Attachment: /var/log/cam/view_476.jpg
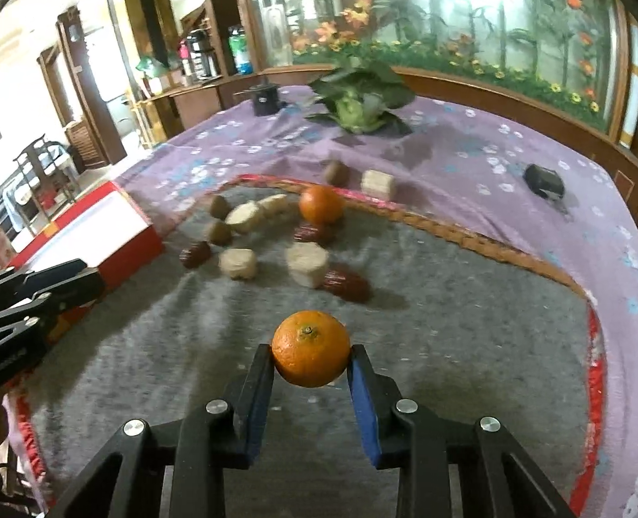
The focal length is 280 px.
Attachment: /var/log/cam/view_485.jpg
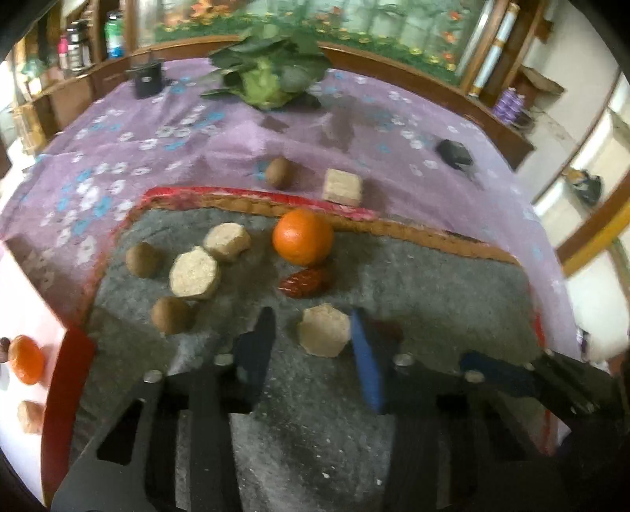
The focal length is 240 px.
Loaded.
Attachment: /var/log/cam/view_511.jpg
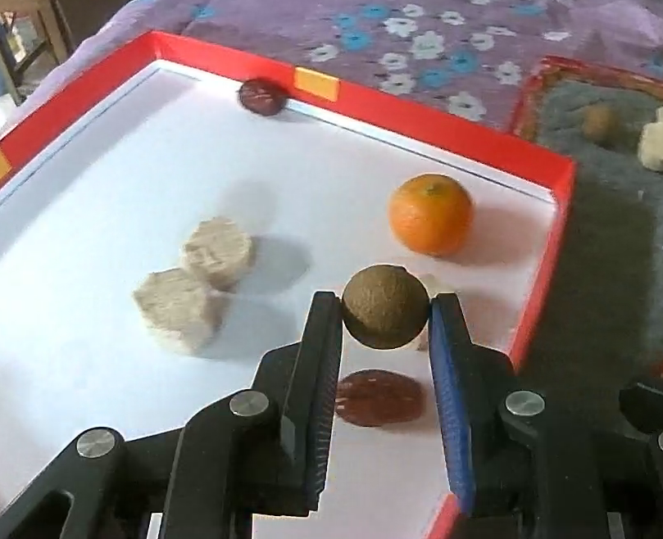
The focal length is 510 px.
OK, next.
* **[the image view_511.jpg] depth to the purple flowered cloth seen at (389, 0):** 338 millimetres.
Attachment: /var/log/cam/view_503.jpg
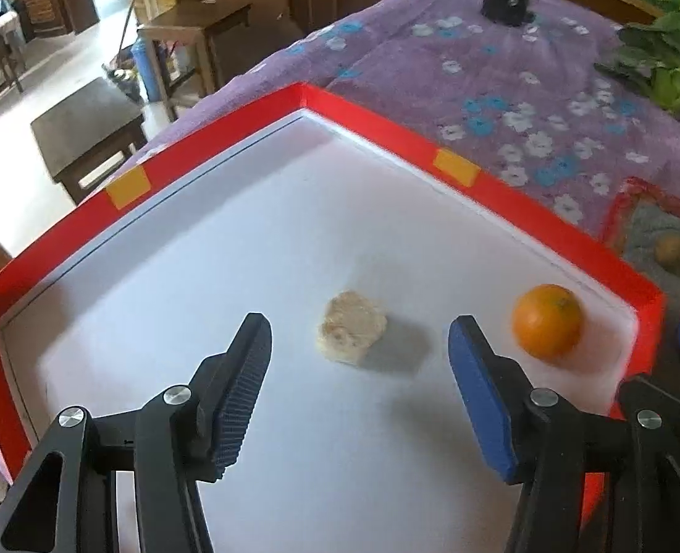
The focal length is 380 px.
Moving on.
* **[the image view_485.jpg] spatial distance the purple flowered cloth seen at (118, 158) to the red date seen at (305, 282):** 251 millimetres.
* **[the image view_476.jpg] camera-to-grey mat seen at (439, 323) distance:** 166 millimetres.
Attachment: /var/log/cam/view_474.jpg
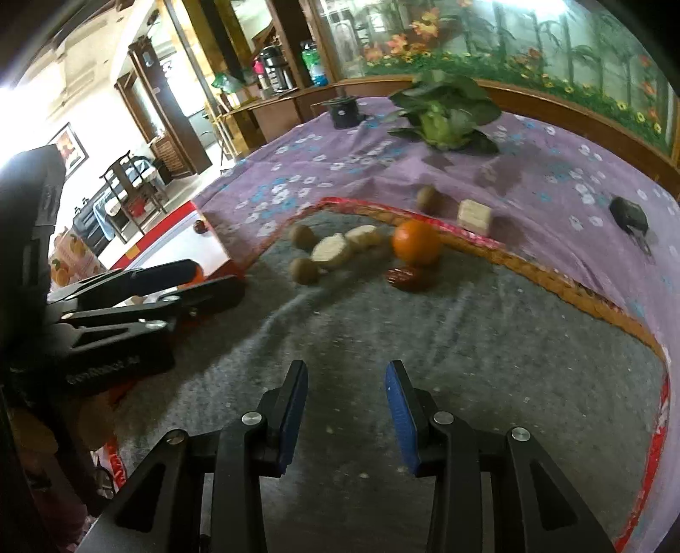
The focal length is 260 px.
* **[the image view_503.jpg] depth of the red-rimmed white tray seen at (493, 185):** 186 millimetres.
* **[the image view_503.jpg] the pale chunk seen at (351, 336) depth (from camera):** 148 millimetres.
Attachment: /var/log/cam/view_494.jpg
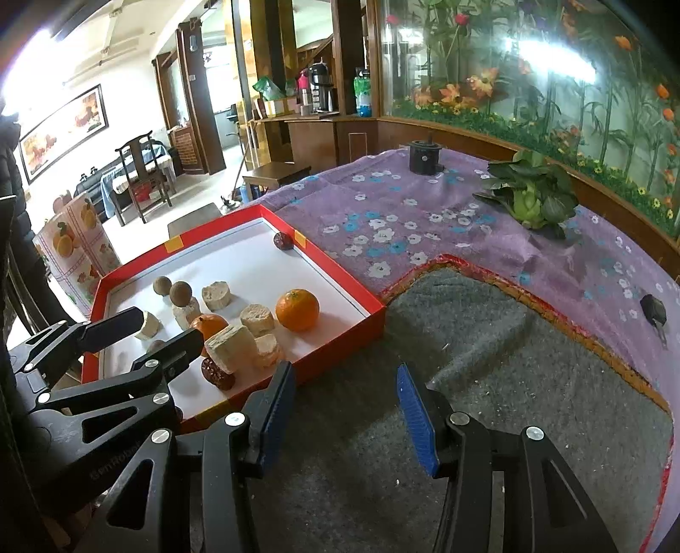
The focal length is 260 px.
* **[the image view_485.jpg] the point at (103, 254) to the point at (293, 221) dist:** 143 millimetres.
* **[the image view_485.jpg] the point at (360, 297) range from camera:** 154 millimetres.
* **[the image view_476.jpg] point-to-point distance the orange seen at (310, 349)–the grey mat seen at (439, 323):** 103 millimetres.
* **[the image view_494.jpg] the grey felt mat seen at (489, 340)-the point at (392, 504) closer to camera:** The point at (392, 504).
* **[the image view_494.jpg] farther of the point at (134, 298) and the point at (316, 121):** The point at (316, 121).
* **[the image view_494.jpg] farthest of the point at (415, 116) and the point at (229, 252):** The point at (415, 116).
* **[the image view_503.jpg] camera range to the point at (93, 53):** 1960 millimetres.
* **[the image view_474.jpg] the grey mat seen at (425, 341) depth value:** 162 millimetres.
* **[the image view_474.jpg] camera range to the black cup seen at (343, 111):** 413 millimetres.
